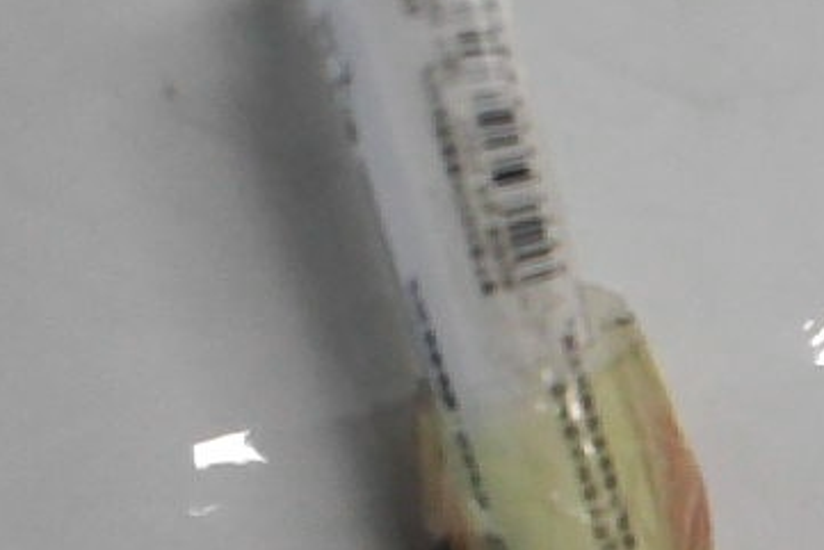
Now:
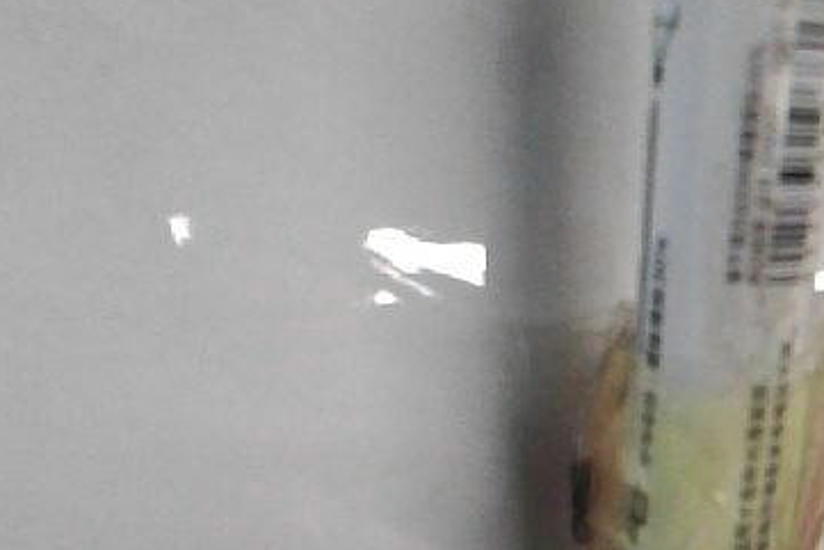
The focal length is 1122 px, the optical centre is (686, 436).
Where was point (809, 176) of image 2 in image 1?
[525, 173]
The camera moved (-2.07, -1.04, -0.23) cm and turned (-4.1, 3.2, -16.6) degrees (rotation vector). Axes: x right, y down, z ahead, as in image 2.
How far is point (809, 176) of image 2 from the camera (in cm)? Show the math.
Same point in image 1: (525, 173)
Lens distortion: small
Without the rotation = (525, 173) rotated by (4.1, -3.2, 16.6) degrees = (554, 40)
Shift in x = 554 - 809 = -255 px
Pixels from centre = 554 - 686 = -132 px
Depth = (focal length * move right - pixels from centre * move ahead) / shift = (1122 * (-2.07) - (-132) * (-0.23)) / (-255) = (-2322.54 - 30.36) / (-255) = -2352.9 / (-255) = 9.2 cm
